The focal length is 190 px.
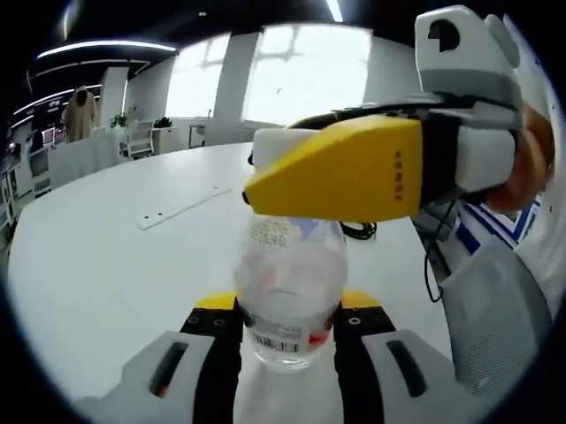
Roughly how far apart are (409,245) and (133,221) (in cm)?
65.2

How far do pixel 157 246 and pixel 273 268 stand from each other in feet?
0.930

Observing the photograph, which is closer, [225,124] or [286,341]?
[286,341]

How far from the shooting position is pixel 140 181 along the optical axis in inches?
18.08

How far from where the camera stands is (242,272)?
3.19 inches

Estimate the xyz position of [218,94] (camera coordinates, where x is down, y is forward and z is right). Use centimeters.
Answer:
(-199.3, 261.6, -119.8)

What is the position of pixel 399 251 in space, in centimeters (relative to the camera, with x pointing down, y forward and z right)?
(9.6, 37.4, 26.0)

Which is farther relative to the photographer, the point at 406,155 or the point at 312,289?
the point at 312,289

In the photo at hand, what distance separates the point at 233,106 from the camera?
8.550ft

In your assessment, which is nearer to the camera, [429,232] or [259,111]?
[429,232]

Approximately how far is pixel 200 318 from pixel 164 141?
3397 millimetres

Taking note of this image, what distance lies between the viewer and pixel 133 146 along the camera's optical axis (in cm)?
205.6

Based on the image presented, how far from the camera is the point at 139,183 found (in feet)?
1.464

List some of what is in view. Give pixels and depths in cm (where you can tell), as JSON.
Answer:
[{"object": "clear plastic bottle", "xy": [287, 300]}, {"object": "flat white strip", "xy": [177, 209], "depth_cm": 36.5}, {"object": "coiled black cable", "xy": [358, 230]}, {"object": "white table", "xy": [106, 256]}]

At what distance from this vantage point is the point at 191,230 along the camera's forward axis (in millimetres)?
313

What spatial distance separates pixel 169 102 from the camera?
314.7 centimetres

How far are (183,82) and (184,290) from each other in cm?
443.1

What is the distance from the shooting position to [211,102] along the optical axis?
9.204ft
